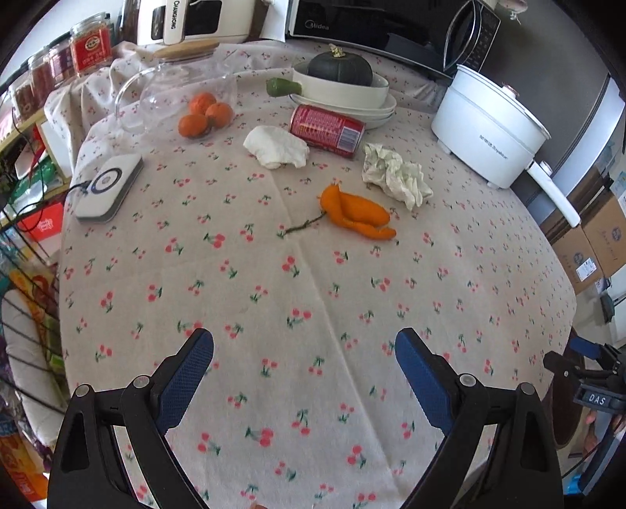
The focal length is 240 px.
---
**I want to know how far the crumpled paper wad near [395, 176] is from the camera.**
20.8 centimeters

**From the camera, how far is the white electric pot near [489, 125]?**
26.0 centimeters

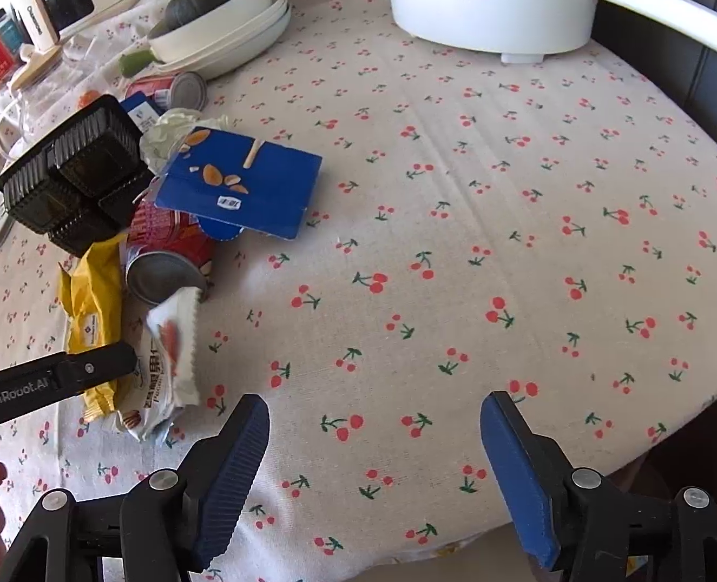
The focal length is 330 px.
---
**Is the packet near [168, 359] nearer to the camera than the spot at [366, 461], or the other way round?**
the spot at [366, 461]

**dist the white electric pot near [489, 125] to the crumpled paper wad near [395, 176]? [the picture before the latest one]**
26.9 centimeters

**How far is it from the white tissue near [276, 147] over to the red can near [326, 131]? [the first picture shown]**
6.8 centimeters

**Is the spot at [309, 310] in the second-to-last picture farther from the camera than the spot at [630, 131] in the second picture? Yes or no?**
no

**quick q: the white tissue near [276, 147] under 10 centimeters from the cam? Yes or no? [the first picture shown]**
no

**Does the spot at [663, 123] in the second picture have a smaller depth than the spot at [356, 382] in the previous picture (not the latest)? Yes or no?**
no

